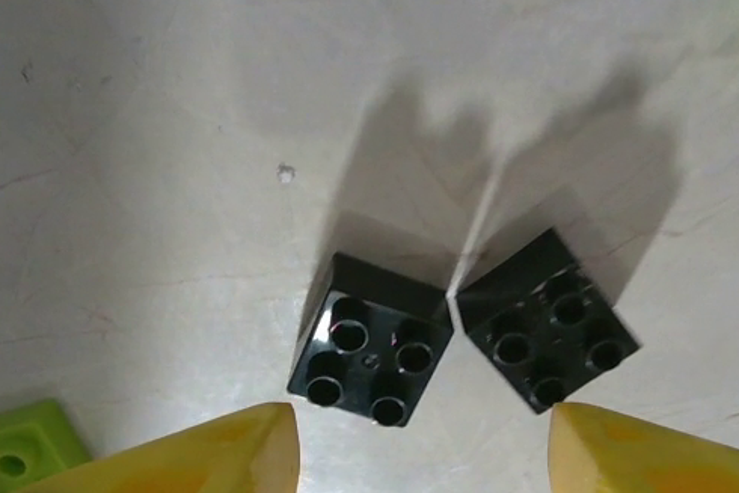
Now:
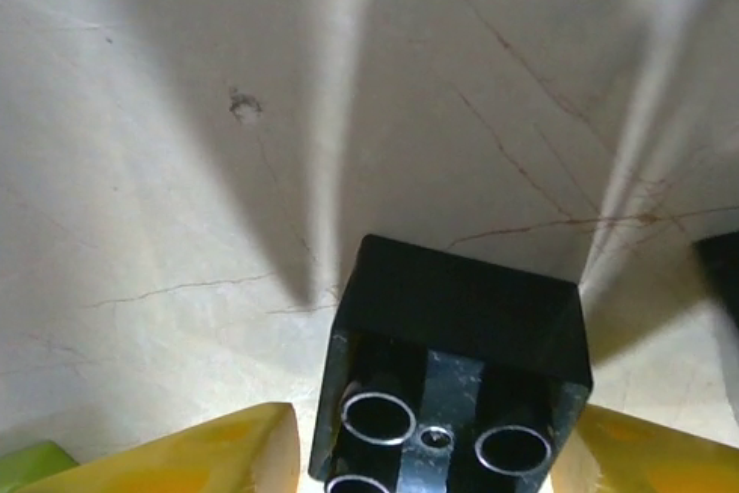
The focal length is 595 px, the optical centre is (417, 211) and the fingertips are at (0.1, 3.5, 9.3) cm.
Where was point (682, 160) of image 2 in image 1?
[501, 227]
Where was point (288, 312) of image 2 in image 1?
[275, 299]
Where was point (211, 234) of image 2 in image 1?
[241, 245]
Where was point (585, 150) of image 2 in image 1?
[457, 218]
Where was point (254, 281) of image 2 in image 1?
[259, 277]
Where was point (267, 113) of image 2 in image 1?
[297, 178]
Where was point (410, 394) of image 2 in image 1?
[367, 323]
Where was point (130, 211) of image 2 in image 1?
[193, 225]
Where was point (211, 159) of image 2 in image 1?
[257, 199]
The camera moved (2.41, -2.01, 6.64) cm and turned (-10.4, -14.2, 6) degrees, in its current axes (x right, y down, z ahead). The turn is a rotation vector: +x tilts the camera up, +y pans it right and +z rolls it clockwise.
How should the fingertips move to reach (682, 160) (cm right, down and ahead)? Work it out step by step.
In image 1: (501, 227)
Lens distortion: small
Without the rotation = (501, 227) rotated by (10.4, 14.2, -6) degrees = (658, 97)
Disparity in y = 97 - 160 = -63 px
Pixels from centre = 97 - 211 = -114 px
Depth = (focal length × move down - pixels from centre × move ahead) / disparity = (595 × (-2.01) - (-114) × 6.64) / (-63) = (-1195.95 - (-756.96)) / (-63) = -438.99 / (-63) = 7.0 cm
Right of the camera = (x - centre x) × depth / focal length = (682 - 417) × 7.0 / 595 = 3.1 cm
Down from the camera = (y - centre y) × depth / focal length = (160 - 211) × 7.0 / 595 = -0.6 cm
From the fingertips = (right, down, depth) - fingertips = (3.1, -0.6, 7.0) - (0.1, 3.5, 9.3) = (3.0, -4.1, -2.3) cm
Is that point where the fingertips would close? no
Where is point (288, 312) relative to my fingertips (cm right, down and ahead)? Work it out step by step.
In image 1: (275, 299)
Lens distortion: small
Without the rotation = (275, 299) rotated by (10.4, 14.2, -6) degrees = (430, 195)
Disparity in x = 430 - 288 = 142 px
Pixels from centre = 430 - 417 = 13 px
Depth = (focal length × move right - pixels from centre × move ahead) / disparity = (595 × 2.41 - 13 × 6.64) / 142 = (1433.95 - 86.32) / 142 = 1347.63 / 142 = 9.5 cm
Right of the camera = (x - centre x) × depth / focal length = (288 - 417) × 9.5 / 595 = -2.1 cm
Down from the camera = (y - centre y) × depth / focal length = (312 - 211) × 9.5 / 595 = 1.6 cm
From the fingertips = (right, down, depth) - fingertips = (-2.1, 1.6, 9.5) - (0.1, 3.5, 9.3) = (-2.2, -1.9, 0.2) cm
Is that point where the fingertips would close? maybe
